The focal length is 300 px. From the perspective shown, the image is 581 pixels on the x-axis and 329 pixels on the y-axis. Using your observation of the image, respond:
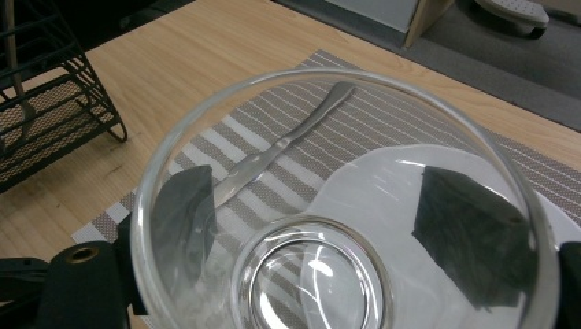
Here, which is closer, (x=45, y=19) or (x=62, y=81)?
(x=45, y=19)

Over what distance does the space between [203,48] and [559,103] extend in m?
1.468

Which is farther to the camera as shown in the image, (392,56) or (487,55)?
(487,55)

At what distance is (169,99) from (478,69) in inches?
56.97

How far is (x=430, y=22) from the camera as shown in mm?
1481

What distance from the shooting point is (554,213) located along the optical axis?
0.206 meters

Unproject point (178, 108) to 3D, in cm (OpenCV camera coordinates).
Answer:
(-10.5, -5.3, 28.2)

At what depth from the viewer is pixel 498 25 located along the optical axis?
1.523 m

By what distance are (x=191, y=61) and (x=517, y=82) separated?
145.2 cm

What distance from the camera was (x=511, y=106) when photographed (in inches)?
11.79

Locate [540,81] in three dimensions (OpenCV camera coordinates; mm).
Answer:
(1084, -359, 1269)

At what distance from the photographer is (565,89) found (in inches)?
48.87

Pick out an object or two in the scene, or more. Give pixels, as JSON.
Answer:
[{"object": "clear glass bowl", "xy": [343, 206]}, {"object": "white plate", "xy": [381, 198]}]

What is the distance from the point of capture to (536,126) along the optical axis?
28.3cm

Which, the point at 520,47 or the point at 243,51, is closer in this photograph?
the point at 243,51

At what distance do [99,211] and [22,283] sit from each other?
0.243 ft

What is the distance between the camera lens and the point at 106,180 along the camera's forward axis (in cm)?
23.4

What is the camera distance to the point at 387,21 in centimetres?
136.1
